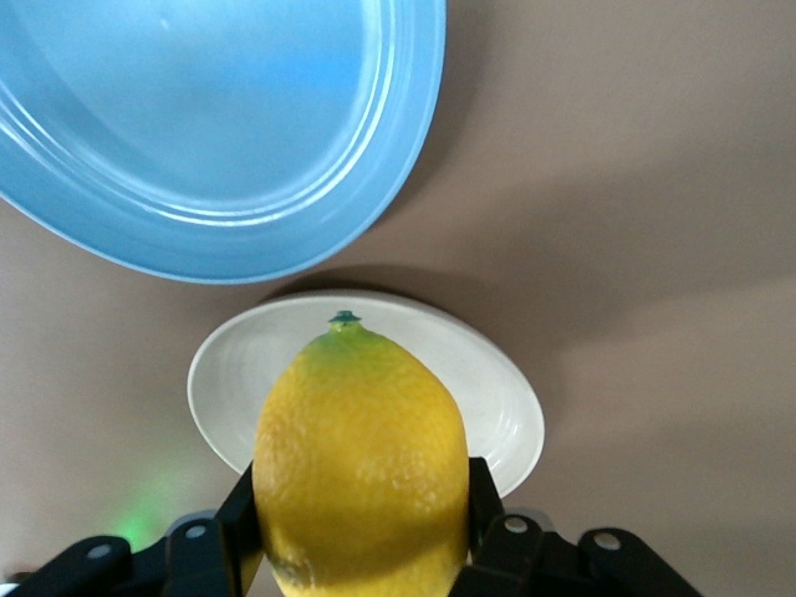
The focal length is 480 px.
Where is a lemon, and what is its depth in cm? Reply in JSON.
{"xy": [361, 460], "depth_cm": 10.7}
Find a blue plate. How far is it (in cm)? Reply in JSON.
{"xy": [200, 142], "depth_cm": 18.3}
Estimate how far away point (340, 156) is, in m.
0.176
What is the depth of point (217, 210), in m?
0.200
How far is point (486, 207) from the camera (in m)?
0.199
